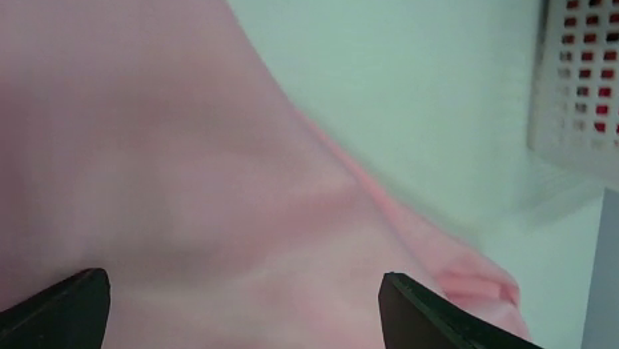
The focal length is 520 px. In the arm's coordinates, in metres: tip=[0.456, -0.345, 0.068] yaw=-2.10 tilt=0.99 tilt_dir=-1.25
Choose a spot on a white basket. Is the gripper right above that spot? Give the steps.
White basket: pixel (614, 80)
Spot straight below the gripper: (169, 258)
Offset right in the image ≈ 0.272 m
Offset up in the image ≈ 0.068 m
Image right, in the arm's axes = (cos(yaw), sin(yaw)) = (cos(-2.10), sin(-2.10)) = (-0.505, -0.863)
Image up, in the arm's axes = (-sin(yaw), cos(yaw)) = (0.863, -0.505)
Move = offset right × image right + offset up × image up = 0.272 × (-0.505, -0.863) + 0.068 × (0.863, -0.505) = (-0.079, -0.269) m
New position = tip + move = (0.456, -0.345) + (-0.079, -0.269) = (0.377, -0.614) m
Length of the move = √((-0.079)² + (-0.269)²) = 0.280 m
Lined up (within 0.02 m)? 0.280 ≥ 0.02, so no
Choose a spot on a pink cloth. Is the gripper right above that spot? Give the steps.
Pink cloth: pixel (60, 104)
Spot straight below the gripper: (169, 258)
Offset right in the image ≈ -0.034 m
Offset up in the image ≈ 0.050 m
Image right, in the arm's axes = (cos(yaw), sin(yaw)) = (cos(-2.10), sin(-2.10)) = (-0.505, -0.863)
Image up, in the arm's axes = (-sin(yaw), cos(yaw)) = (0.863, -0.505)
Move = offset right × image right + offset up × image up = -0.034 × (-0.505, -0.863) + 0.050 × (0.863, -0.505) = (0.060, 0.004) m
New position = tip + move = (0.456, -0.345) + (0.060, 0.004) = (0.516, -0.341) m
Length of the move = √(0.060² + 0.004²) = 0.060 m
Lined up (within 0.02 m)? 0.060 ≥ 0.02, so no
